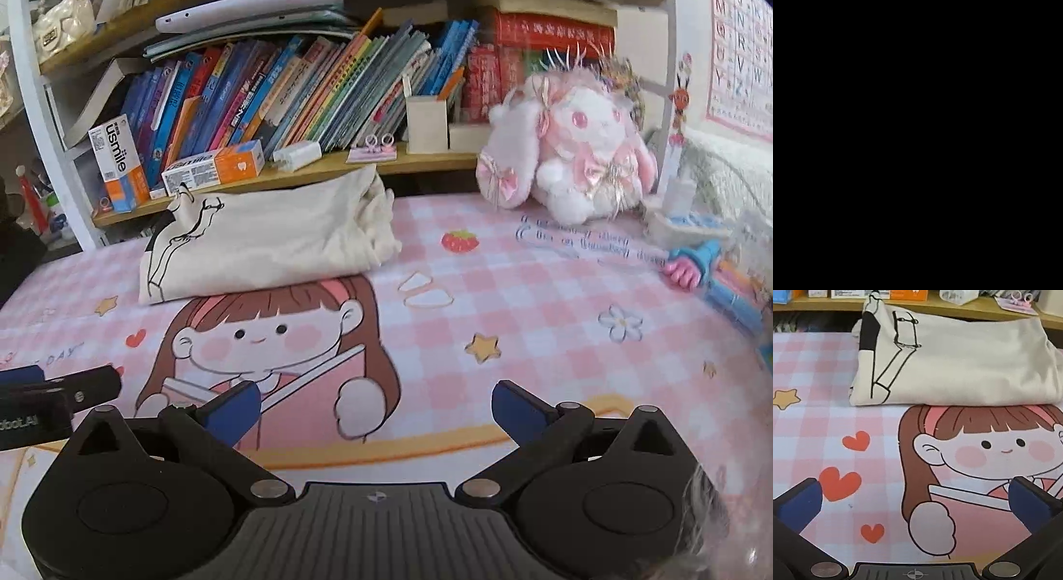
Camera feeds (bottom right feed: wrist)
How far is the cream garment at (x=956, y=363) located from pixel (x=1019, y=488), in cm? 18.8 centimeters
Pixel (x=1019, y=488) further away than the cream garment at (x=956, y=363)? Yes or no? no
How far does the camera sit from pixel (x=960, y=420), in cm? 29.6 centimeters
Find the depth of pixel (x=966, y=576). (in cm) 6.1 centimeters
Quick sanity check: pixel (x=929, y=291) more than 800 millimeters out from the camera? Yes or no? no
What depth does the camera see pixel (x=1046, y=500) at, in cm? 10.6 centimeters
